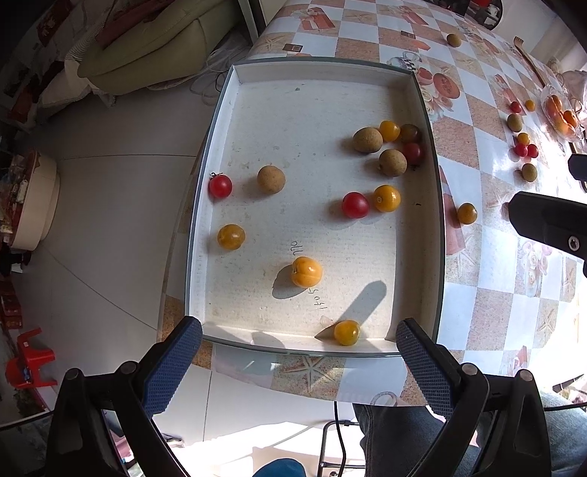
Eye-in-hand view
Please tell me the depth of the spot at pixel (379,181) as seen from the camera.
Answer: 20.4 centimeters
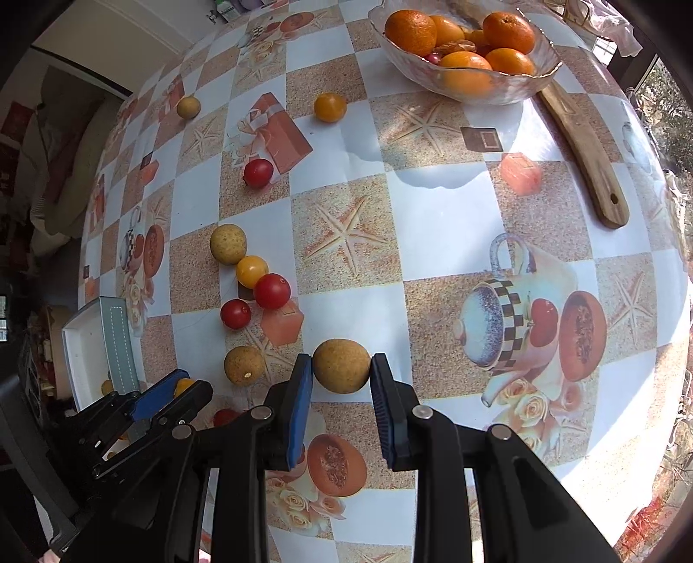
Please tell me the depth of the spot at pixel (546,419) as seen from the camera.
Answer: 11.1 centimeters
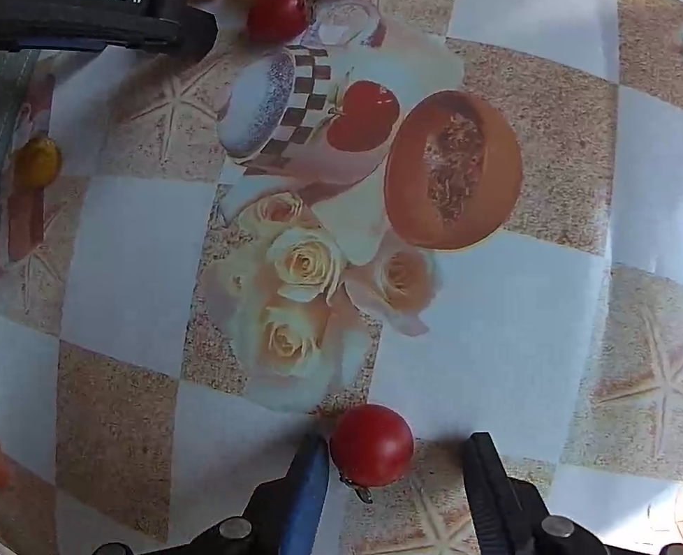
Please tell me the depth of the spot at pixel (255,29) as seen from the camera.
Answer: 13.0 centimeters
